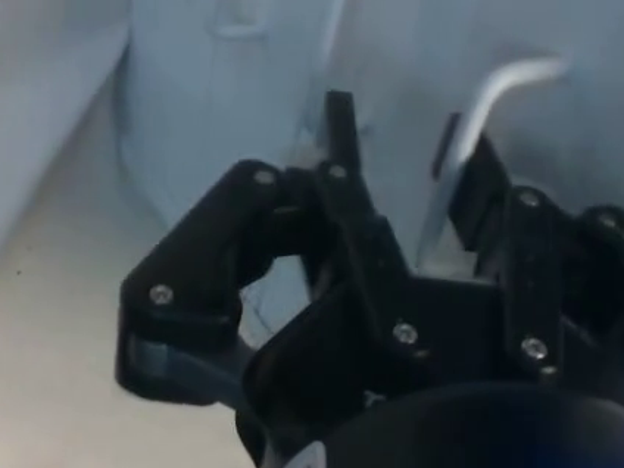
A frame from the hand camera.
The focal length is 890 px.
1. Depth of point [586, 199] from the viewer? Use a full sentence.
The camera sees point [586, 199] at a depth of 22.8 cm.
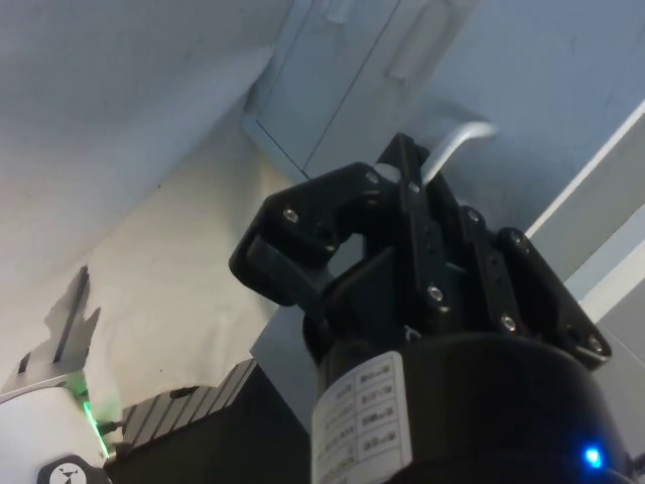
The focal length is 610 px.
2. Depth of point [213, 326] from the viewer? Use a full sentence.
The camera sees point [213, 326] at a depth of 89.7 cm.
